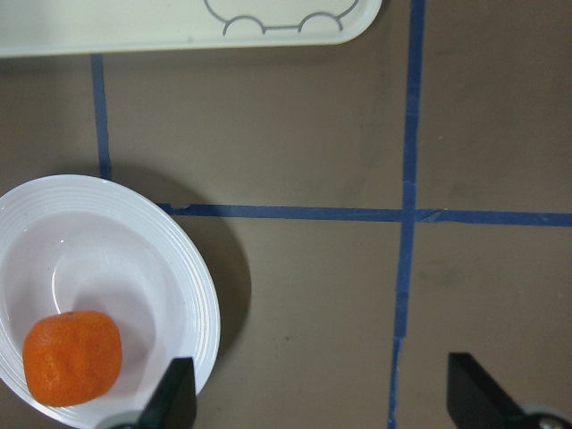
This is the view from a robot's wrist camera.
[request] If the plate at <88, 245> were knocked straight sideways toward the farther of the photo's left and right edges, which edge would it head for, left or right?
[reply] right
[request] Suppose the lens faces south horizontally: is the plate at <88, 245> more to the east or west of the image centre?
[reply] east
